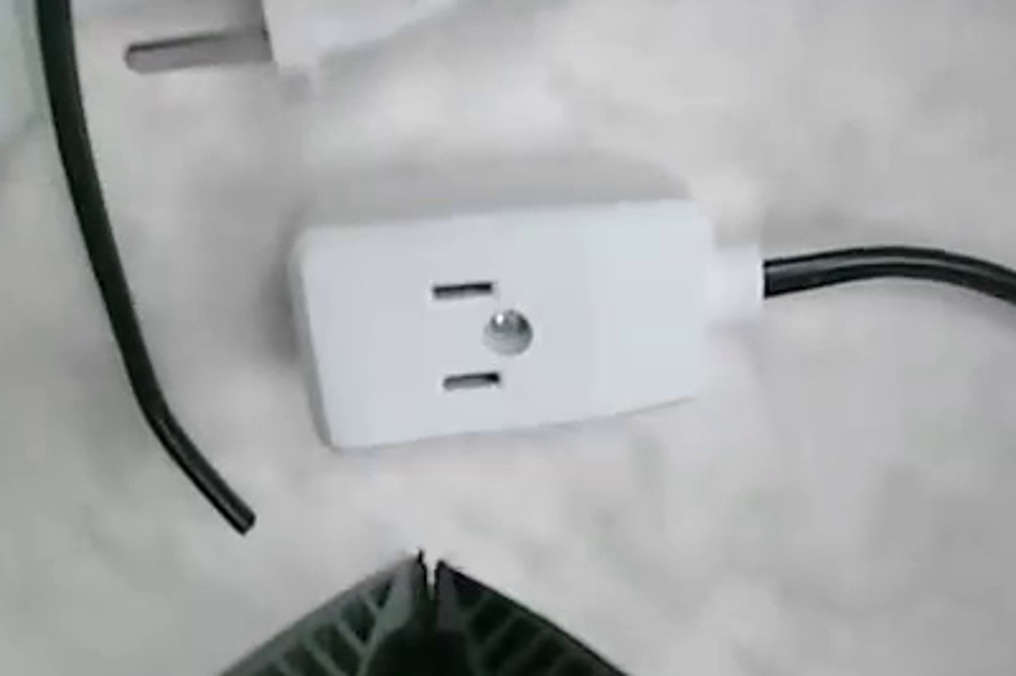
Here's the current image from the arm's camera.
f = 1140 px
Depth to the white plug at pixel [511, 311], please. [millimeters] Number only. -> 135
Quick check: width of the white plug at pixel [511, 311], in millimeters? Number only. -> 33
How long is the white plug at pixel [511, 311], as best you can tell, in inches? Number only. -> 2.2
